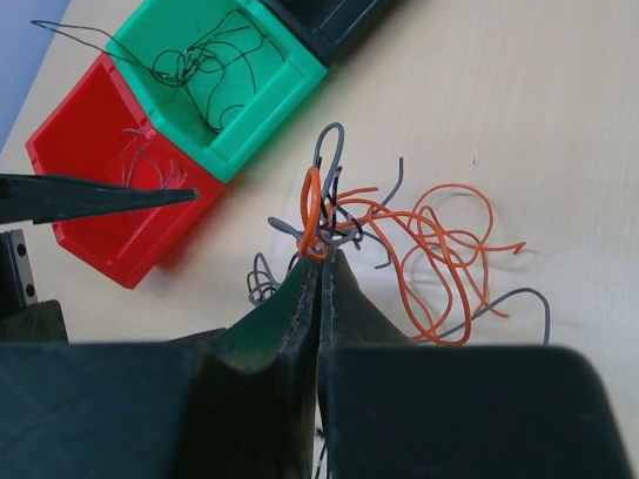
Suppose the arm on whichever side of the frame is closer handles the green plastic bin at (216, 73). Is that the right-side arm?
(A) yes (B) no
B
Turn this picture through a full turn: is the red bin at (99, 137) then on the left or right of it?
(A) left (B) right
A
